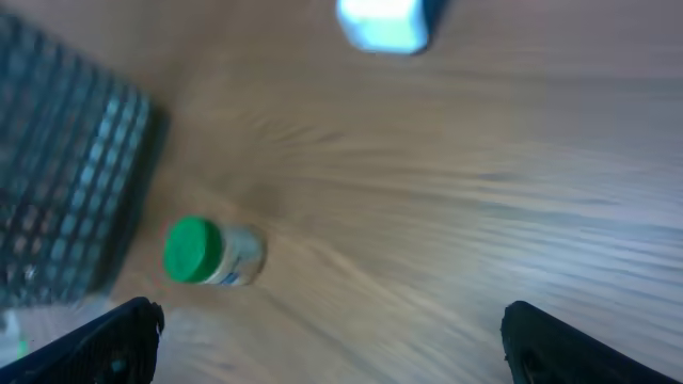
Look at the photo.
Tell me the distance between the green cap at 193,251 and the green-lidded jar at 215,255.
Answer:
Roughly 21 millimetres.
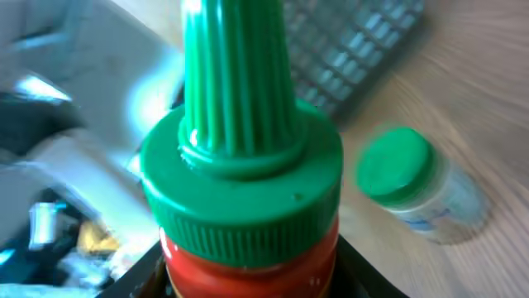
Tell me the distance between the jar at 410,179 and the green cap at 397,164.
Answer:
Roughly 14 millimetres.
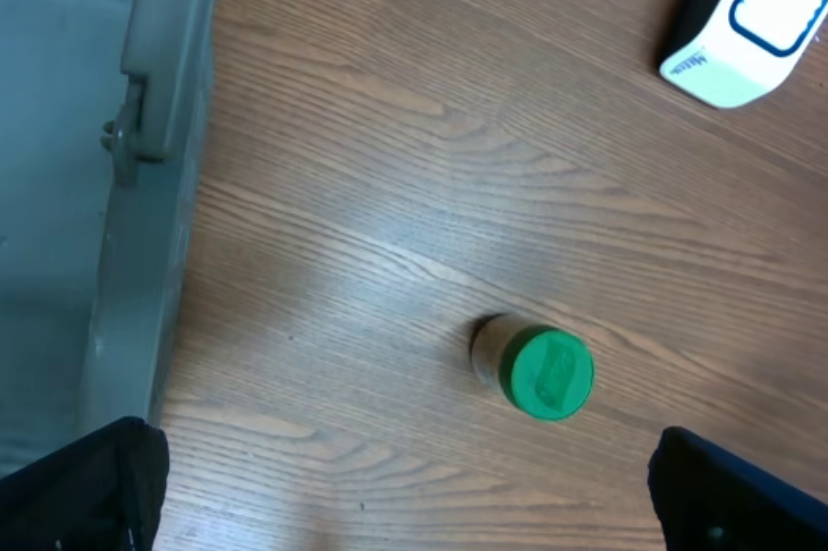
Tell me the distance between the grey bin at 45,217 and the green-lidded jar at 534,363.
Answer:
Roughly 359 millimetres.
